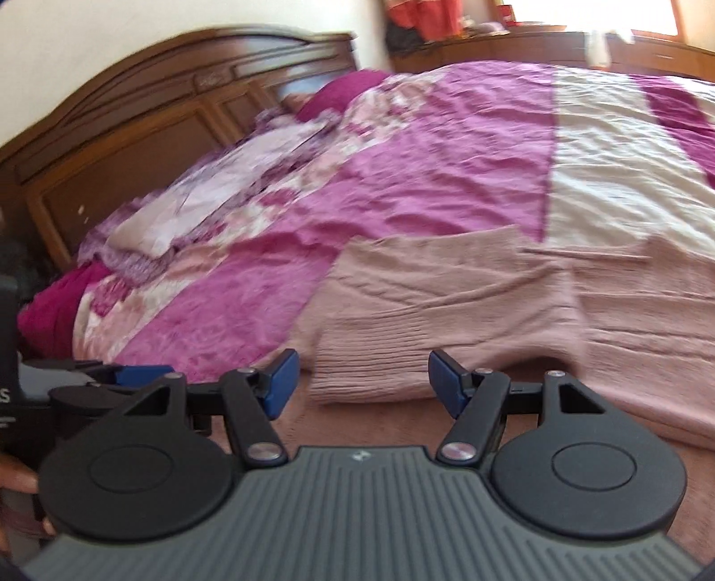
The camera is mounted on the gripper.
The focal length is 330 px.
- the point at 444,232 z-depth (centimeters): 37.1
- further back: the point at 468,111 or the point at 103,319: point at 468,111
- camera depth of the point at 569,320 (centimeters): 17.6
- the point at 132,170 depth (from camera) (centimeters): 85.1
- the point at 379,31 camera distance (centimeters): 202.1
